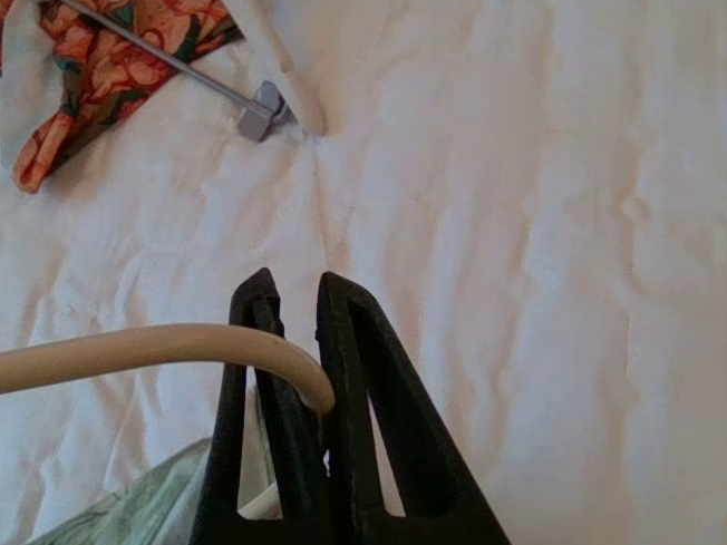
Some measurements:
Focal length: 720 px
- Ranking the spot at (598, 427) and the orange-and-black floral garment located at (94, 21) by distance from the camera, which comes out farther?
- The orange-and-black floral garment located at (94, 21)
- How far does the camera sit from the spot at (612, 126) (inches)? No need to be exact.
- 21 in
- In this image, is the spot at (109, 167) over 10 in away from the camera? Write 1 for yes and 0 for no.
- 1
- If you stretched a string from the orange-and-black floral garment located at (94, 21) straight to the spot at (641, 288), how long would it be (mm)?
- 555 mm
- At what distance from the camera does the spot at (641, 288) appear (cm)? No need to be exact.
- 48 cm
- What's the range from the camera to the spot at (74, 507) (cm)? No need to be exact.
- 47 cm
